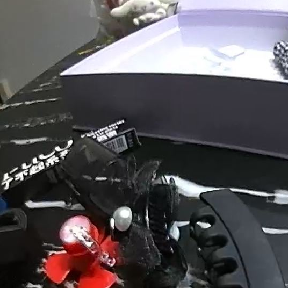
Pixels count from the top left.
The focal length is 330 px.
**Checking: how far is the long curved black hair clip at (241, 267) from pixel (182, 136)? Round it.**
6 inches

**how far between pixel (52, 34) and pixel (227, 194)
Round it.**
34 inches

**How far back from the lens is the long curved black hair clip at (241, 267)? Round it.**
4 inches

**Need depth of pixel (52, 34) from the camera. Round it.**
34 inches

**Which is the far one, pixel (182, 136) or pixel (166, 247)?**
Pixel (182, 136)

**Give me the range from the camera to pixel (260, 44). Round it.**
16 inches

**Who's farther from the camera here, pixel (241, 148) or pixel (227, 194)?**
Pixel (241, 148)

**depth of pixel (267, 136)
Round it.**
9 inches

